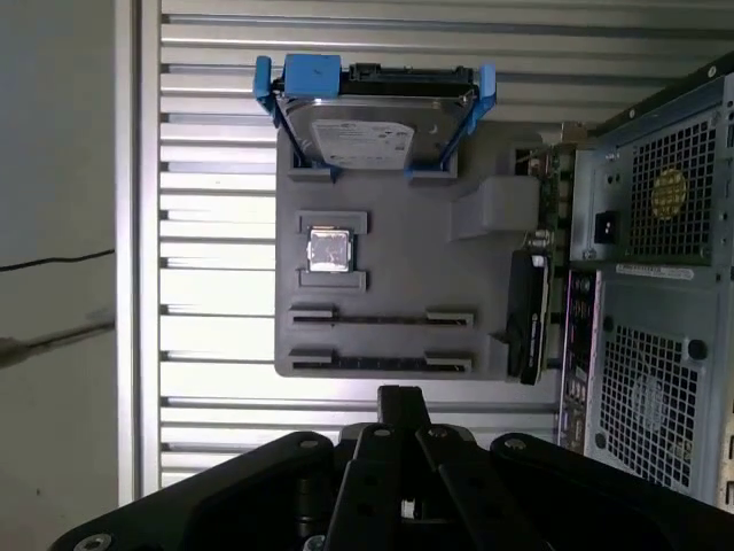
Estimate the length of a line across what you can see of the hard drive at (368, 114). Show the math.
Actual span ~ 11.1 cm
Opposite edges: (265, 108), (477, 121)
Span in the image = sqrt((477 - 265)**2 + (121 - 108)**2) = 212 px
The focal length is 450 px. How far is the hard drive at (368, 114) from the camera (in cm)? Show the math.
Distance = focal length * actual span / span in the image = 450 * 11.1 / 212 = 23.6 cm
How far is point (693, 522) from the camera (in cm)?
7.9
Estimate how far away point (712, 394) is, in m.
0.217
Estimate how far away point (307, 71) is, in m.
0.213
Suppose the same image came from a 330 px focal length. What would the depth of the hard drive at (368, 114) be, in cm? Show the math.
Distance = focal length * actual span / span in the image = 330 * 11.1 / 212 = 17.3 cm
